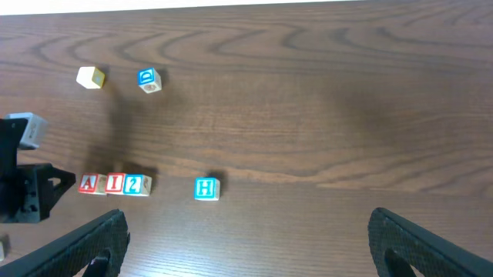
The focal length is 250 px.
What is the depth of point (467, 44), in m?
0.408
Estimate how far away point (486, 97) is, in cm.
37.8
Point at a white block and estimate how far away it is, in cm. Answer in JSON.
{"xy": [35, 131], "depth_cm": 30.5}
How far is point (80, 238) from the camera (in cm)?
7.3
